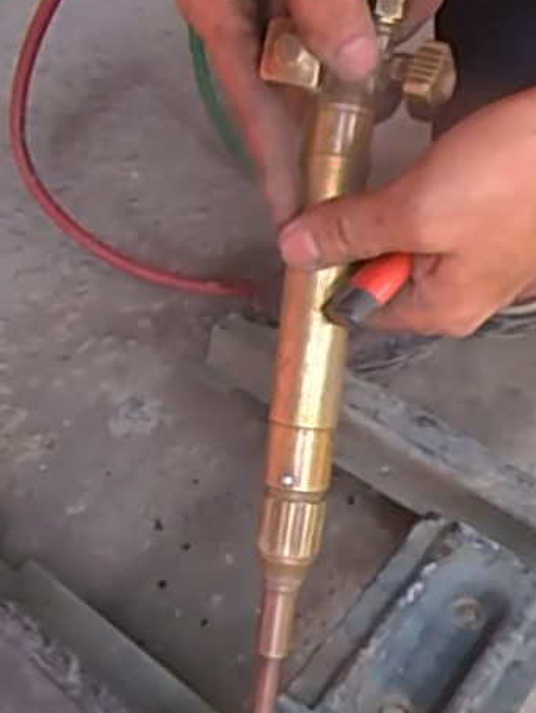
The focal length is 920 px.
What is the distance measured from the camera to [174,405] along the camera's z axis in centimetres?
68.8

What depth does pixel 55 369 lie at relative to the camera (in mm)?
703

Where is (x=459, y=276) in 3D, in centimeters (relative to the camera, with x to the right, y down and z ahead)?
(6.5, -2.7, 31.0)

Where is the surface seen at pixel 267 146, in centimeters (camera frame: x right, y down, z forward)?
(0.0, -7.7, 33.8)

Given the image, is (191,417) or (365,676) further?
(191,417)

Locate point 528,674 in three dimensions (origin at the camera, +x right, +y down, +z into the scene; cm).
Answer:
(12.7, 15.5, 44.5)

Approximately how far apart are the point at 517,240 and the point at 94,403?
1.496ft

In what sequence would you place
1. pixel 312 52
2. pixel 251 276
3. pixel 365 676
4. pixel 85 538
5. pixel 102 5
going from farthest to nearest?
pixel 102 5 → pixel 251 276 → pixel 85 538 → pixel 365 676 → pixel 312 52

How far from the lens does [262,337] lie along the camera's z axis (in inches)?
24.03

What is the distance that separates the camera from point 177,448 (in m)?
0.658

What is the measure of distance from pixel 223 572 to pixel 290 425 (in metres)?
0.265

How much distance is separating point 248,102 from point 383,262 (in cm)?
7.6

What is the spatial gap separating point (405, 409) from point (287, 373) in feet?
0.757

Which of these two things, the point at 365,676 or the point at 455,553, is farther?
the point at 455,553

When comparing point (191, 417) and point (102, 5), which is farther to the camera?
point (102, 5)

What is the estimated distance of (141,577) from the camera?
0.591 metres

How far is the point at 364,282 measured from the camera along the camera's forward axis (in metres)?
0.332

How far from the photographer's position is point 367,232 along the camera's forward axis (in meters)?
0.312

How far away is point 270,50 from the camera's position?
0.329 m

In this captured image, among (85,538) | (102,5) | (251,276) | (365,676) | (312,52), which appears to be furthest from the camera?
(102,5)

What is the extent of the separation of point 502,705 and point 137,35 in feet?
2.596

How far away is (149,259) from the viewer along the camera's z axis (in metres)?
0.781

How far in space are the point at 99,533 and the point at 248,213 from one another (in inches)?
12.88
